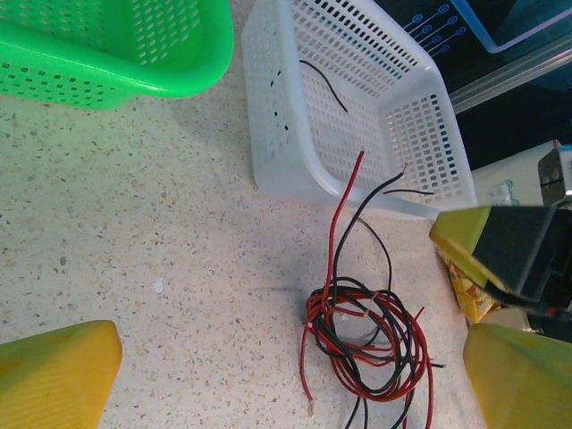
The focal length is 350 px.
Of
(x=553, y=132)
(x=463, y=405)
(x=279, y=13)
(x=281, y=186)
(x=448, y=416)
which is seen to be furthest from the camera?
(x=553, y=132)

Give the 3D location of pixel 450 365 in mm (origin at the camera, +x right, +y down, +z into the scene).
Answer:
(246, 225, 514)

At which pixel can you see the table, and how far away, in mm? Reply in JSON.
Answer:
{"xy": [135, 251], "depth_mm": 245}

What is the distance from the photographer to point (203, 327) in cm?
26.4

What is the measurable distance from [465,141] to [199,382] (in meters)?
0.793

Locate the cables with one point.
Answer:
[362,335]

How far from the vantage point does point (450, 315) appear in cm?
55.7

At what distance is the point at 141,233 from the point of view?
25.2 centimetres

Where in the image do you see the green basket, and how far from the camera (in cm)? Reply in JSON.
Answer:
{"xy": [135, 72], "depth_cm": 17.2}

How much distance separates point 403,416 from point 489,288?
0.182 metres

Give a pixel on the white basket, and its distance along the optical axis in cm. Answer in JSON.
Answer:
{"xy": [286, 134], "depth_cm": 25.9}

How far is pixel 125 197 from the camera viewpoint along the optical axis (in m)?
0.251

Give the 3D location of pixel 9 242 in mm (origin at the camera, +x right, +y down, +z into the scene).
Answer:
(-159, 16, 197)

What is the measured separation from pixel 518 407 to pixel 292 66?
0.790ft

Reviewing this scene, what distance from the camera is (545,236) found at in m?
0.215

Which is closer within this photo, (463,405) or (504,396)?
(504,396)

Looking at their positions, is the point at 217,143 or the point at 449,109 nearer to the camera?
the point at 217,143

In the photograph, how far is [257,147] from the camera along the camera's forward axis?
0.322 meters

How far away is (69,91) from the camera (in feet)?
0.675

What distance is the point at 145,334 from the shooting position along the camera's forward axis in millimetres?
234

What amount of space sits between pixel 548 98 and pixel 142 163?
79.1 cm
